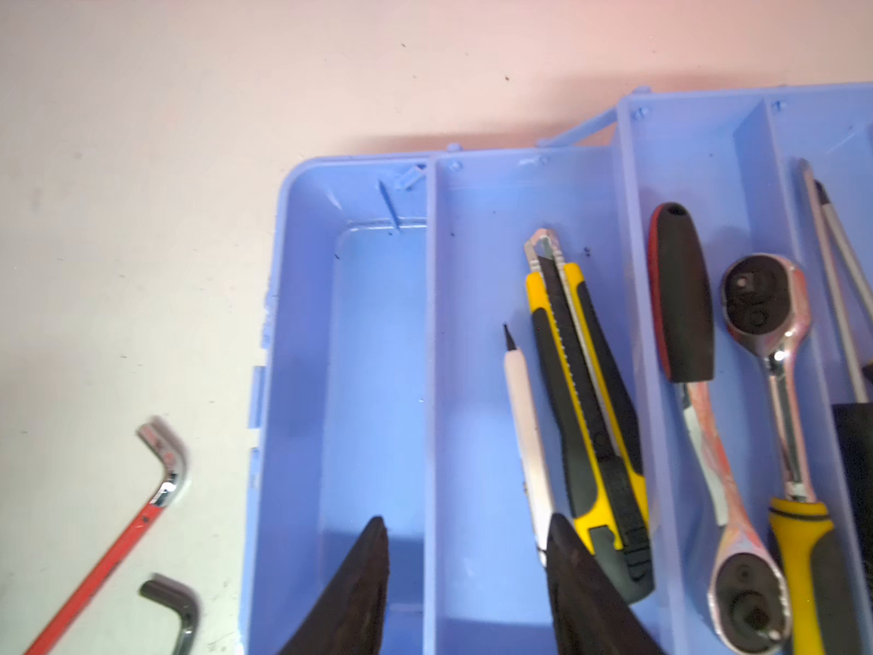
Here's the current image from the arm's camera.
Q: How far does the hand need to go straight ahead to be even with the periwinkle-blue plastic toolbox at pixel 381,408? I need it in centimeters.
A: 14.8 centimetres
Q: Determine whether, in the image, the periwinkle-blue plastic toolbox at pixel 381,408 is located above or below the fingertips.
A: Above
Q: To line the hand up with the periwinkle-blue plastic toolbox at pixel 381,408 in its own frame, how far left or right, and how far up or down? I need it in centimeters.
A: Left: 5.4 centimetres, down: 7.9 centimetres
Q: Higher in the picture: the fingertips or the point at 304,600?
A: The fingertips
